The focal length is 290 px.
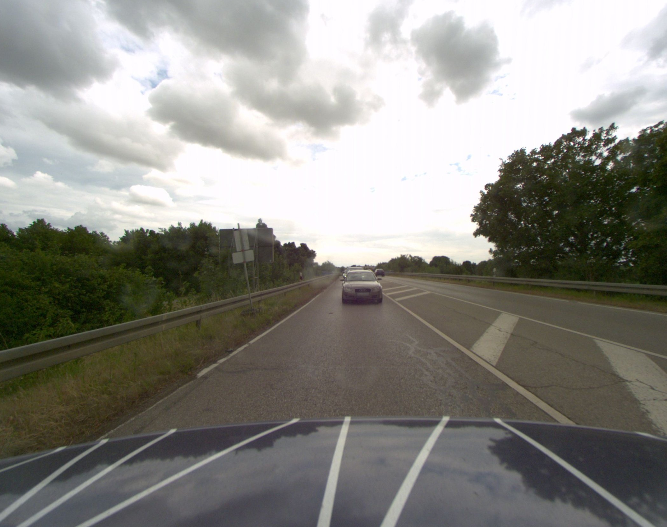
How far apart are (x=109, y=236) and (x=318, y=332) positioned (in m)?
52.8

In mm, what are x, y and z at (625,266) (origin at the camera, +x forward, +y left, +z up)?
(15672, -16667, -175)

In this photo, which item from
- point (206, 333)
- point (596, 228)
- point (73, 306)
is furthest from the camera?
point (596, 228)

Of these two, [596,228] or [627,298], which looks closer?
[627,298]

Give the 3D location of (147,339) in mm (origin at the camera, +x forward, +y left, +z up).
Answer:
(4955, 3053, -1275)

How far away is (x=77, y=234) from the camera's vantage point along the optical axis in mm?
42969

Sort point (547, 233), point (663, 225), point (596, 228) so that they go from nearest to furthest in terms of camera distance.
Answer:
point (663, 225), point (596, 228), point (547, 233)

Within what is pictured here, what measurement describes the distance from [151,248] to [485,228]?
143 ft

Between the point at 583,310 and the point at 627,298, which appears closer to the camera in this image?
the point at 583,310

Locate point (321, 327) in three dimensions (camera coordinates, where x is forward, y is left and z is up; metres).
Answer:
(8.24, 0.30, -1.81)

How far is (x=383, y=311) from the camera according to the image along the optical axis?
10.5 meters

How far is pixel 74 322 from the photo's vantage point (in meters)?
14.8

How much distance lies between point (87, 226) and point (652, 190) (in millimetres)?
59610

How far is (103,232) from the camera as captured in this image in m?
47.0

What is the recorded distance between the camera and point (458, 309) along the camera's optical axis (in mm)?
10195

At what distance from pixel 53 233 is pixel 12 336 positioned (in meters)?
43.0

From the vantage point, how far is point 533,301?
1174 centimetres

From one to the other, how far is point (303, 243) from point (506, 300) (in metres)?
54.5

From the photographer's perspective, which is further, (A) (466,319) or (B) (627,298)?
(B) (627,298)

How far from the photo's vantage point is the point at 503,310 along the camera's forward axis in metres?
9.86

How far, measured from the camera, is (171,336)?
5514 millimetres

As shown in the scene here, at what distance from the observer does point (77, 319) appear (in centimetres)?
1453

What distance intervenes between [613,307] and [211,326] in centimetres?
1292
